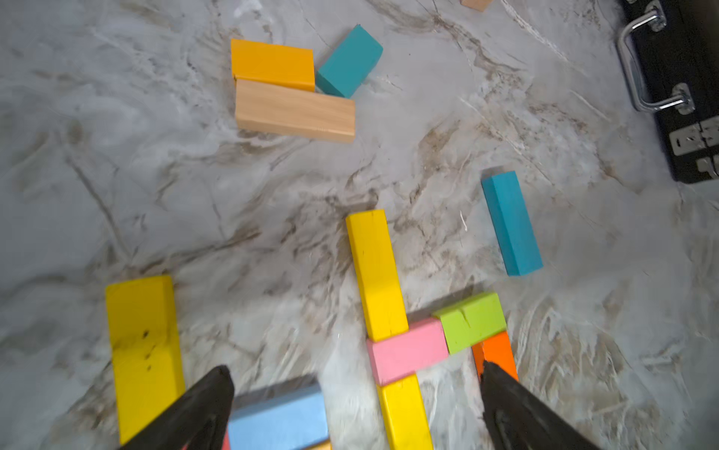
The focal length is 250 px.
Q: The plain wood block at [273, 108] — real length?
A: Approximately 8.7 centimetres
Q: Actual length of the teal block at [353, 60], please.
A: Approximately 6.3 centimetres
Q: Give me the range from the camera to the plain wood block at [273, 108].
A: Approximately 18.6 centimetres
